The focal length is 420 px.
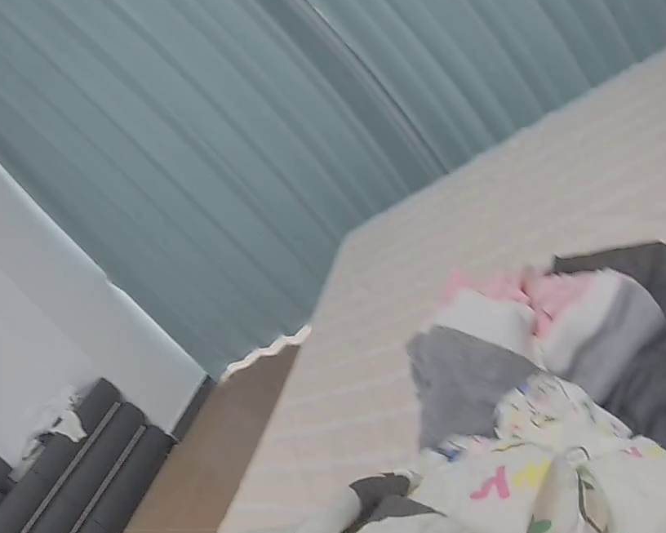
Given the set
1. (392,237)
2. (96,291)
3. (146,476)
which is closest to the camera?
(392,237)

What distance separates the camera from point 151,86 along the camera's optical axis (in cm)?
154.2

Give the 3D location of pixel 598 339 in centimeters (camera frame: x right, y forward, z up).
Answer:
(24.3, 36.3, -5.8)

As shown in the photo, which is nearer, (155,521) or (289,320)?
(155,521)

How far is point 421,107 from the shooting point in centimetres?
144.2

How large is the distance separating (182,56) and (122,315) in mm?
1331

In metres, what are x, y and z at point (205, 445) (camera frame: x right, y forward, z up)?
(-0.578, 1.804, -0.838)

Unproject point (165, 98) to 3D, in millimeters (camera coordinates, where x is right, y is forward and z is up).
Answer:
(-635, 1562, 691)

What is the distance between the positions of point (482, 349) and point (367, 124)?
4.077ft

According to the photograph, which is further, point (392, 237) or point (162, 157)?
point (162, 157)

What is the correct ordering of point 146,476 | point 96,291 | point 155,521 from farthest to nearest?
1. point 96,291
2. point 146,476
3. point 155,521

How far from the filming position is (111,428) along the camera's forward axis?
171.6 centimetres

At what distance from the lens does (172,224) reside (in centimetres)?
187.2

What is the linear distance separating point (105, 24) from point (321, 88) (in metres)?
0.900

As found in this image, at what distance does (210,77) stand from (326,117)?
1.512ft

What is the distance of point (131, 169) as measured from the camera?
1.752m

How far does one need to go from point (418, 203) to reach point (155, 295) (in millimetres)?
1493

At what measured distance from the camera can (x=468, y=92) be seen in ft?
4.576

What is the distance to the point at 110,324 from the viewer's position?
1958 millimetres

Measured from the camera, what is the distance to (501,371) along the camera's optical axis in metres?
0.394

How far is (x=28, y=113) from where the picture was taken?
1.653m

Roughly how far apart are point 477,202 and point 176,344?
184.2cm

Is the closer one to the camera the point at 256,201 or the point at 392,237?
the point at 392,237
